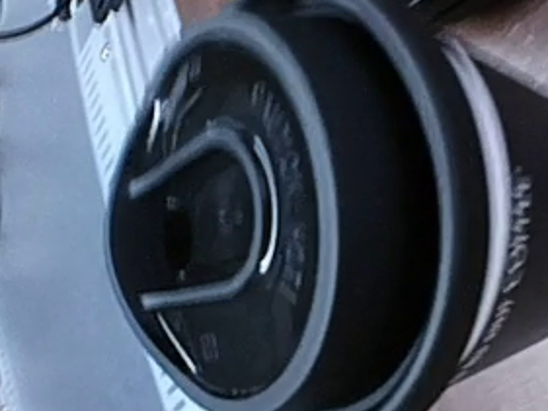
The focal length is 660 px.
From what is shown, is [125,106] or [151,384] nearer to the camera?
[151,384]

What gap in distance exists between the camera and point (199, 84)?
0.116 m

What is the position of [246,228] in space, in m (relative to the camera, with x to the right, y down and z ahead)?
(-0.004, 0.004, 0.109)

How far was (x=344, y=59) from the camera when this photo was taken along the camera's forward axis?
0.313 feet

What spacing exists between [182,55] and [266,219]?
3.5cm

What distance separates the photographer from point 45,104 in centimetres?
55.1

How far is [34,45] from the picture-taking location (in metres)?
0.594

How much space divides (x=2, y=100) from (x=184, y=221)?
62.5 cm

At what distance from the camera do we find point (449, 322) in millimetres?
88

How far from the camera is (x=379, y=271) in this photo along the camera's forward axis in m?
0.089

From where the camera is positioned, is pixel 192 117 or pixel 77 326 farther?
pixel 77 326

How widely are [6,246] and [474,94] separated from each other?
0.638 meters

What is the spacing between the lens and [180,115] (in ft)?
0.400

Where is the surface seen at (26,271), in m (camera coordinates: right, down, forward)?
(-0.234, 0.058, 0.593)

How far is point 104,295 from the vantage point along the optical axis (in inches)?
17.42

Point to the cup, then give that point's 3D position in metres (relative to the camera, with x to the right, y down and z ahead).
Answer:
[414, 213], at (0.020, 0.001, 0.091)

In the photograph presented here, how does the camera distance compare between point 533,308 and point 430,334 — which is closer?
point 430,334

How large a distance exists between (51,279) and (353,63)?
488mm
